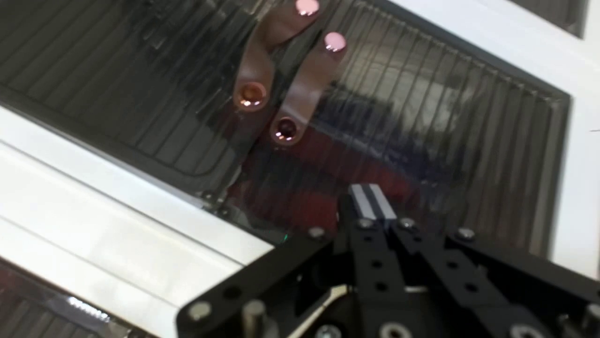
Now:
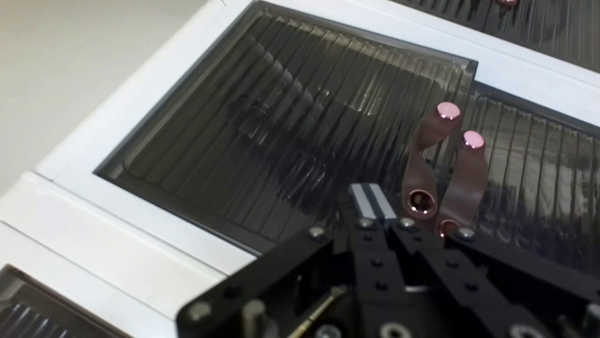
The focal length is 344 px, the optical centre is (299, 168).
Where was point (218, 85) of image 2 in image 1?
out of view
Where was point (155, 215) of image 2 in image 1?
out of view
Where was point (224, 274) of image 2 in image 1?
[34, 158]
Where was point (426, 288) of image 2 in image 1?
on the gripper
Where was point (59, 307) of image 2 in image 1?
out of view
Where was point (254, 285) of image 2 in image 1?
on the gripper
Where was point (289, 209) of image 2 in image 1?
[123, 98]
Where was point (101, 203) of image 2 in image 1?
out of view
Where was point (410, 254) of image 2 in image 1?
on the gripper
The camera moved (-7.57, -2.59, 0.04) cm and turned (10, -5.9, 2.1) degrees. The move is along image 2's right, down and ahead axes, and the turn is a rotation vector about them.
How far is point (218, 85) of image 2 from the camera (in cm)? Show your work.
In image 1: out of view, so can't triangulate
Estimated depth: about 25.9 cm
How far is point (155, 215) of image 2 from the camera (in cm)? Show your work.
In image 1: out of view, so can't triangulate
Estimated depth: about 20.1 cm
